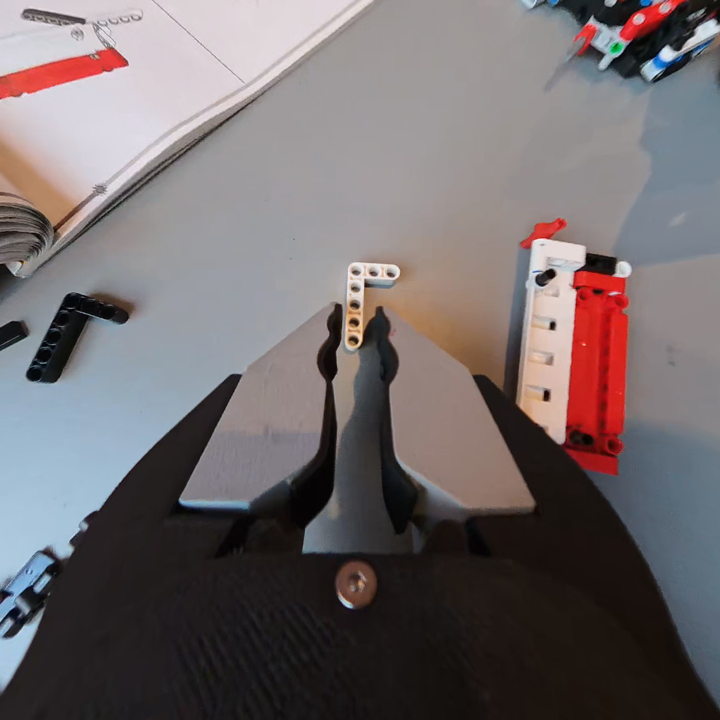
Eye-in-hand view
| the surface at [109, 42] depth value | 16 cm |
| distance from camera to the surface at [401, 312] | 16 cm |
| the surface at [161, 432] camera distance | 15 cm |
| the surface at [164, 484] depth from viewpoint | 7 cm |
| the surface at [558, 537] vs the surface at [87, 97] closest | the surface at [558, 537] |
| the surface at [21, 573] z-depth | 14 cm |
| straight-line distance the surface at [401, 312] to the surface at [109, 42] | 20 cm |
